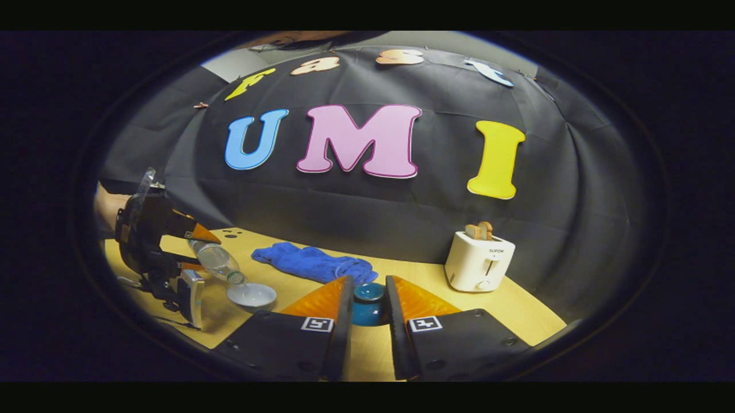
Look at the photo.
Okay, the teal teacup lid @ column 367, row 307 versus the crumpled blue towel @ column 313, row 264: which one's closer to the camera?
teal teacup lid
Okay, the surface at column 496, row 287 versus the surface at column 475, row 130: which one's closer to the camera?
surface at column 496, row 287
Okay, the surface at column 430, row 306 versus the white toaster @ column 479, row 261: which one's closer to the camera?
surface at column 430, row 306
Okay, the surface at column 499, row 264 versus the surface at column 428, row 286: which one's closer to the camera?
surface at column 499, row 264
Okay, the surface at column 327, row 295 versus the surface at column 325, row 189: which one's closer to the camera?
surface at column 327, row 295
